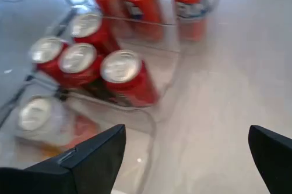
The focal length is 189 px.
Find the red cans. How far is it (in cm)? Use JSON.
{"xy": [122, 76], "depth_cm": 25.1}
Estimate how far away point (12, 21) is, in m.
2.06
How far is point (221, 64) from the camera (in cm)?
37.7
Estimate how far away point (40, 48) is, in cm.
30.4
